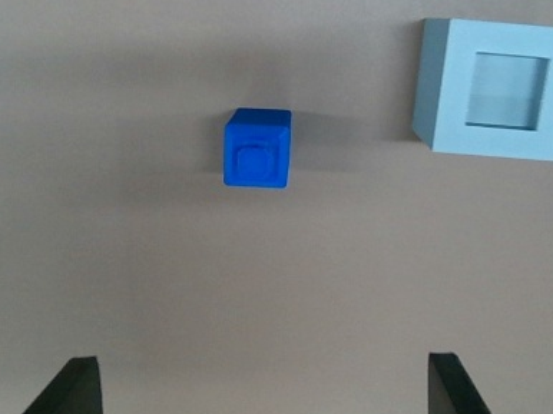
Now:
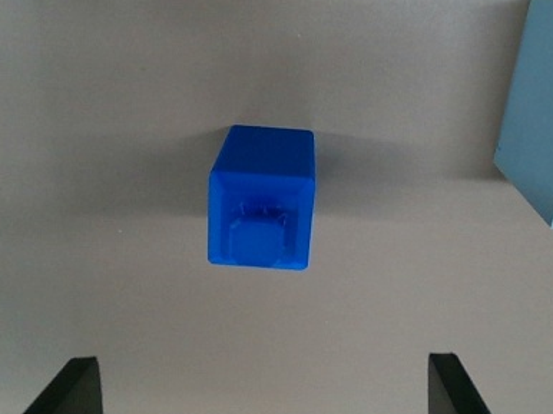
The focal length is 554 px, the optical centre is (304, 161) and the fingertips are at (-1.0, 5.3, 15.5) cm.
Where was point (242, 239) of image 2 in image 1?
[245, 163]
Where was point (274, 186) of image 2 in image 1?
[264, 132]
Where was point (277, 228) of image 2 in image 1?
[266, 154]
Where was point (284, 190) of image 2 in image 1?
[270, 135]
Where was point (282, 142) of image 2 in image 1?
[270, 112]
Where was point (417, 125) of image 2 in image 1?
[361, 105]
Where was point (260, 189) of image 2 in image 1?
[255, 134]
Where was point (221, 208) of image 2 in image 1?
[232, 147]
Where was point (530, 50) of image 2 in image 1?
[425, 51]
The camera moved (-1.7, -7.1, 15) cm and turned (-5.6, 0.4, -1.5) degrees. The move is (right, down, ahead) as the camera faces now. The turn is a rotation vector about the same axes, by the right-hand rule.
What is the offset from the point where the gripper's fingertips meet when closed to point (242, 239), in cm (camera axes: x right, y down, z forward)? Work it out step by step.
Same point in image 1: (245, 163)
Lens distortion: small
Corrected for the turn = (245, 163) rotated by (5.6, -0.4, 1.5) degrees = (241, 107)
Parallax in y = 107 - 239 = -132 px
Pixels from centre = 107 - 161 = -54 px
Depth = (focal length * move down - pixels from centre * move ahead) / parallax = (554 * (-7.1) - (-54) * 15) / (-132) = (-3933.4 - (-810)) / (-132) = -3123.4 / (-132) = 23.7 cm
Right of the camera = (x - centre x) * depth / focal length = (242 - 304) * 23.7 / 554 = -2.7 cm
Down from the camera = (y - centre y) * depth / focal length = (239 - 161) * 23.7 / 554 = 3.3 cm
Offset = (right, down, depth) - fingertips = (-2.7, 3.3, 23.7) - (-1.0, 5.3, 15.5) = (-1.7, -2.0, 8.2) cm
Between the fingers? no
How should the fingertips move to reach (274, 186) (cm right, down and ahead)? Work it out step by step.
Same point in image 1: (264, 132)
Lens distortion: small
Corrected for the turn = (264, 132) rotated by (5.6, -0.4, 1.5) degrees = (261, 76)
Parallax in y = 76 - 186 = -110 px
Pixels from centre = 76 - 161 = -85 px
Depth = (focal length * move down - pixels from centre * move ahead) / parallax = (554 * (-7.1) - (-85) * 15) / (-110) = (-3933.4 - (-1275)) / (-110) = -2658.4 / (-110) = 24.2 cm
Right of the camera = (x - centre x) * depth / focal length = (274 - 304) * 24.2 / 554 = -1.3 cm
Down from the camera = (y - centre y) * depth / focal length = (186 - 161) * 24.2 / 554 = 1.1 cm
Offset = (right, down, depth) - fingertips = (-1.3, 1.1, 24.2) - (-1.0, 5.3, 15.5) = (-0.3, -4.2, 8.7) cm
Between the fingers? no
